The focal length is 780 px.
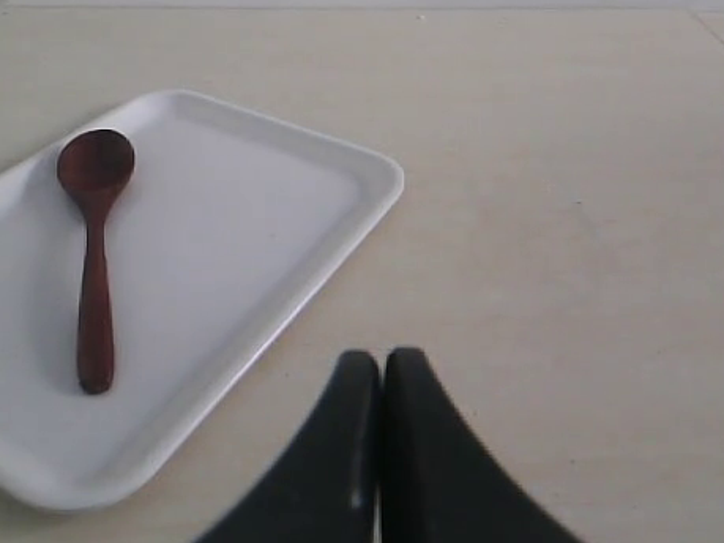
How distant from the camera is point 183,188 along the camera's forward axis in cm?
43.8

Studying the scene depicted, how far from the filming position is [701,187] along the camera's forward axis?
0.46m

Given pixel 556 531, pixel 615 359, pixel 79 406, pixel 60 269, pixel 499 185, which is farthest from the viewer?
pixel 499 185

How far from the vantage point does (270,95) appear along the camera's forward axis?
524 millimetres

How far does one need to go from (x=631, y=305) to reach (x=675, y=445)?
0.264ft

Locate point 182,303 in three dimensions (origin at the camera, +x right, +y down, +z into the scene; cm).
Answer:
(-8.4, 1.5, 37.0)

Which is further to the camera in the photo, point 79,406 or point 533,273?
point 533,273

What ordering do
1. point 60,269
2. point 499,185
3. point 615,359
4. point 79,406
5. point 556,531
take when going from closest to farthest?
1. point 556,531
2. point 79,406
3. point 615,359
4. point 60,269
5. point 499,185

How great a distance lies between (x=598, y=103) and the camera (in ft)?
1.74

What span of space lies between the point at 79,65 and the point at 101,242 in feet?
0.71

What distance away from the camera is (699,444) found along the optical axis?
0.32 metres

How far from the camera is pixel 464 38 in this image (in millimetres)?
606

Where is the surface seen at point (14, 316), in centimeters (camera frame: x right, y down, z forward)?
(-15.5, 1.9, 36.1)

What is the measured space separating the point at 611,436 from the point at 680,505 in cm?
3.5

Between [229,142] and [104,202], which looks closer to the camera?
[104,202]

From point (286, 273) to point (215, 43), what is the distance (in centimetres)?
27.3

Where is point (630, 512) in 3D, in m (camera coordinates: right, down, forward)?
(0.099, 0.088, 0.294)

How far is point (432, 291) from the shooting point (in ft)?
1.25

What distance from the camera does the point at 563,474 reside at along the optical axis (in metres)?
0.30

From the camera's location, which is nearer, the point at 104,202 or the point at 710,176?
the point at 104,202

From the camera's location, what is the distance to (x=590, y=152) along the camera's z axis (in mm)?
481

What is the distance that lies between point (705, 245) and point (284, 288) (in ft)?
0.74

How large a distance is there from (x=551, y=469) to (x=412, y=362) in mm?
214
